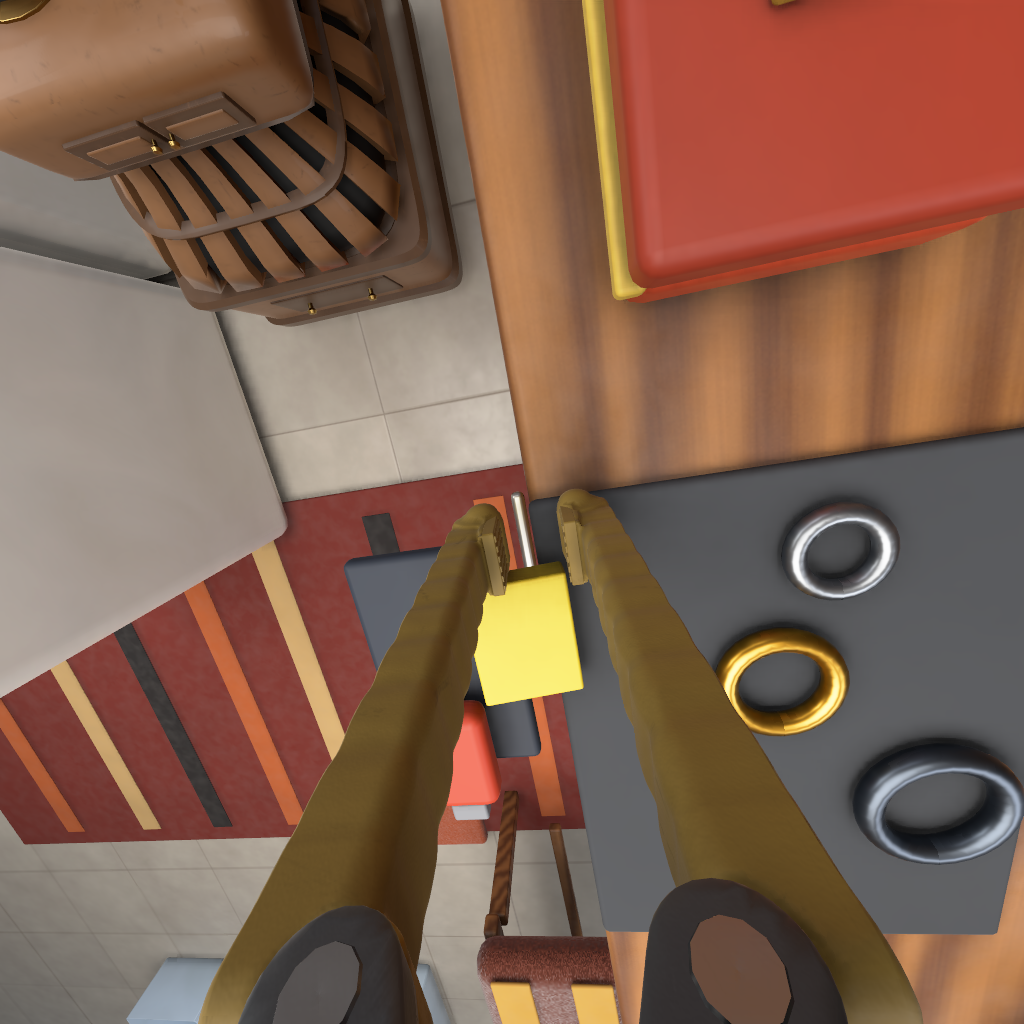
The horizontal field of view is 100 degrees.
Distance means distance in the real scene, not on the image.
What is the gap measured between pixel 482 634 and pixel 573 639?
5.2 centimetres

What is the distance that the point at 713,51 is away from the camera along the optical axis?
0.402 feet

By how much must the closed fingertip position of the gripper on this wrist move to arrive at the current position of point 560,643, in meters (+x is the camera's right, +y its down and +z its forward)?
(0.016, 0.063, 0.011)

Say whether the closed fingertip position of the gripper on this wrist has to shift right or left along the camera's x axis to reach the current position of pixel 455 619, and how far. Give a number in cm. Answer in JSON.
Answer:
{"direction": "left", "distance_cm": 2.9}

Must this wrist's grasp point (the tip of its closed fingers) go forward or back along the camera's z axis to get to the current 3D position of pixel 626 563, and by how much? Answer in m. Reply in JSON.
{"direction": "back", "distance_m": 0.087}

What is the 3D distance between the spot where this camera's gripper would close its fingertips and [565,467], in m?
0.043

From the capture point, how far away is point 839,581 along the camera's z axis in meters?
0.228

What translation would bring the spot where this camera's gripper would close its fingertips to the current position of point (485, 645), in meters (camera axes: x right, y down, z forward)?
(-0.027, 0.064, 0.010)

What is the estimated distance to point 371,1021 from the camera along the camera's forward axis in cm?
4.4

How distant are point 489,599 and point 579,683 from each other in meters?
0.077

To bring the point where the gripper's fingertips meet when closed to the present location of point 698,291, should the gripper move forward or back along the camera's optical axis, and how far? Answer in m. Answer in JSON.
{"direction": "back", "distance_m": 0.026}

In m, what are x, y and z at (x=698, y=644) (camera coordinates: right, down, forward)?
(0.113, 0.080, 0.257)

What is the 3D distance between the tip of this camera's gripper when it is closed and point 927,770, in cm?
27.1

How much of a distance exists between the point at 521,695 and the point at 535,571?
3.04 inches

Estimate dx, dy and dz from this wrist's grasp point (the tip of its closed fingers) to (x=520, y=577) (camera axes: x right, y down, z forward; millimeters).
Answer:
(-7, 24, 3)

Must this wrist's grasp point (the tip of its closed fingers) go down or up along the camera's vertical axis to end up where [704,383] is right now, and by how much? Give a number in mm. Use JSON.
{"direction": "up", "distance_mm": 79}

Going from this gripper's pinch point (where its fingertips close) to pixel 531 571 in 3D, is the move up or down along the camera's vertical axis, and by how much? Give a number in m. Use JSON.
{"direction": "down", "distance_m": 0.021}

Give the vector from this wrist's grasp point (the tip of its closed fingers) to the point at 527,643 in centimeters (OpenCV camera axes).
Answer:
(-0.3, 6.3, 1.0)

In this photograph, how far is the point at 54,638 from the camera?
700 millimetres

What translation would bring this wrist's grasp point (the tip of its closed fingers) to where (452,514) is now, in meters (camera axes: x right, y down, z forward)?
(-0.188, -0.005, 1.024)
